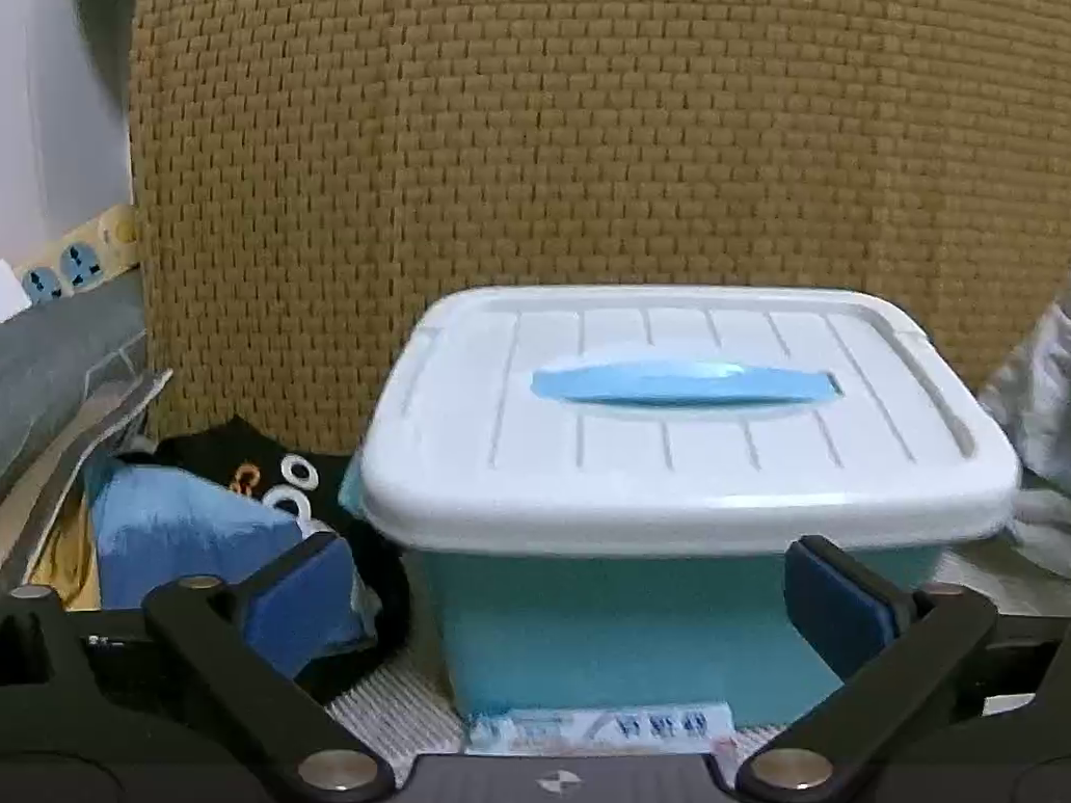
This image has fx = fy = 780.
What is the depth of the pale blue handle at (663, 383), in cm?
35.5
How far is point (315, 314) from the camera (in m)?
0.53
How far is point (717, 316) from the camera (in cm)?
40.2
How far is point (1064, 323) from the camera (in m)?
0.40
